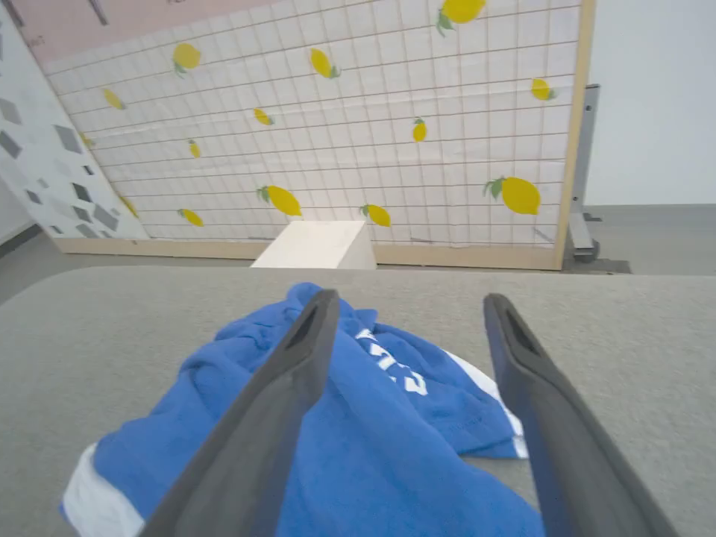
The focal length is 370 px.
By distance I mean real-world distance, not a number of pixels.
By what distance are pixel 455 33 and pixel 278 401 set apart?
28.45 inches

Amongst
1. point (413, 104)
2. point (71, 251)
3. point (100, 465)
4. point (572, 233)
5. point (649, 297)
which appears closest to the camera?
point (100, 465)

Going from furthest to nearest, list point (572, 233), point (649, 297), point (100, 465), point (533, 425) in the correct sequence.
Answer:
point (572, 233)
point (649, 297)
point (100, 465)
point (533, 425)

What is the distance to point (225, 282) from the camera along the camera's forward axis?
0.442m

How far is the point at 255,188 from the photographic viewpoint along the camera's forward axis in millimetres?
992

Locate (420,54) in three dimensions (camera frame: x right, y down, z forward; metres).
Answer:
(0.115, -0.391, 0.660)

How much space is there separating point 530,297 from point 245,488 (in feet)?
0.997

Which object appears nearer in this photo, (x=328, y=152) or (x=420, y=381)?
(x=420, y=381)

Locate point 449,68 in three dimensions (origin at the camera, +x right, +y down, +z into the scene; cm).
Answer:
(16.8, -36.7, 65.6)

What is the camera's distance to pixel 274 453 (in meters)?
0.067

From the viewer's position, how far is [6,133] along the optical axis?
1.179 metres

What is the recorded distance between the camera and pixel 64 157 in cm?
115.9

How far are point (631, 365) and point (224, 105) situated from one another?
91.0cm

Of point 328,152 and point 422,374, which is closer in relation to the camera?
point 422,374

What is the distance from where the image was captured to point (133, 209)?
1.216 m

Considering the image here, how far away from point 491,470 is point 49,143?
1.435 meters

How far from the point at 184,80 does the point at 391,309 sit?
81.3 centimetres

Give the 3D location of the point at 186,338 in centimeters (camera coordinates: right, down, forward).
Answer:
(-15.9, 6.6, 36.4)

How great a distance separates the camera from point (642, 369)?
0.230 m

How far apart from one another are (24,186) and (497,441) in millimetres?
1691

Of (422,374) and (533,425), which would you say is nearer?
(533,425)

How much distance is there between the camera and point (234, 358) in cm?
24.4

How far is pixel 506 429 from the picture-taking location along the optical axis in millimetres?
203
